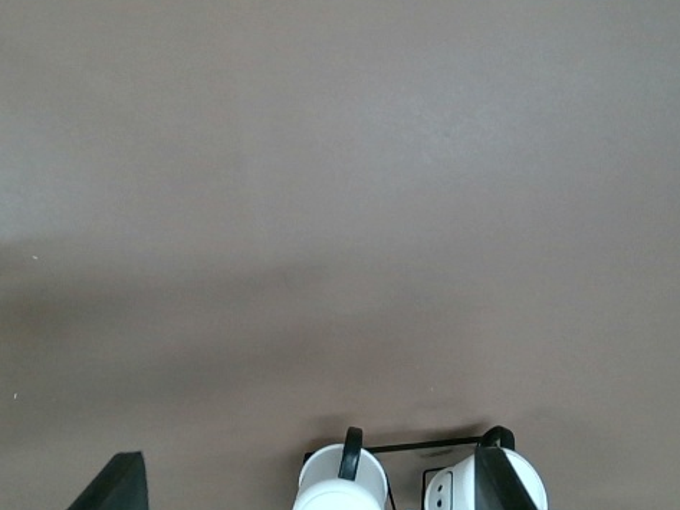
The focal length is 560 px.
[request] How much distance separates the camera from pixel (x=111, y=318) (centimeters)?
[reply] About 64.2 centimeters.
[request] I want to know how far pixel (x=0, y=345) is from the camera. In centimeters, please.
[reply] About 65.4 centimeters.
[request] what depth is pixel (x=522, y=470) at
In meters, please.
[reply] About 0.505 meters.
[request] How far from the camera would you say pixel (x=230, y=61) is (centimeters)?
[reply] About 59.9 centimeters.
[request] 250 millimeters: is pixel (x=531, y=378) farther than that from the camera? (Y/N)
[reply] Y.
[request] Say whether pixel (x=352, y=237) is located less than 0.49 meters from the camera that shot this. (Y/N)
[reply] N.
